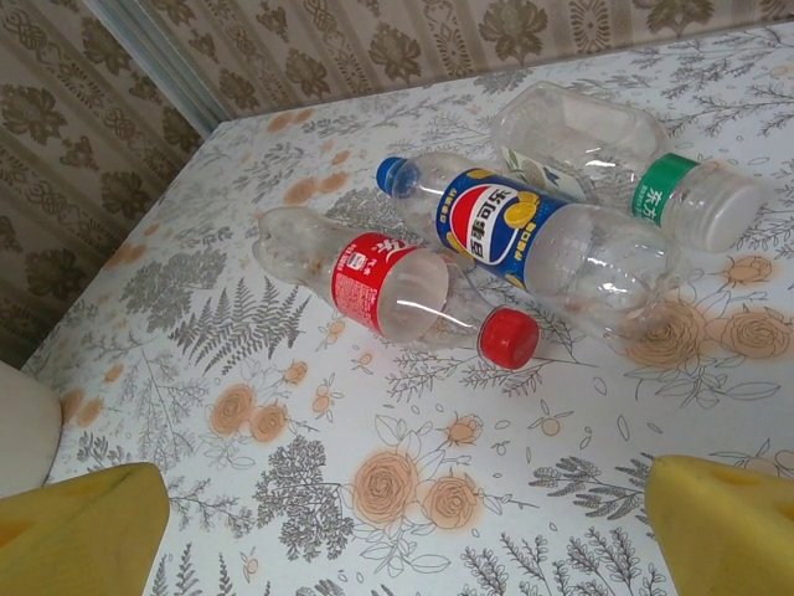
**Hey, quick one: is the green-capped bottle at column 620, row 155 or the red-label bottle at column 385, row 288 closer to the gripper's fingertips?
Options: the red-label bottle | the green-capped bottle**
the red-label bottle

**which way does the red-label bottle at column 385, row 288 need to move to get to the blue-label bottle at column 534, row 242? left or right?
Options: right | left**
right

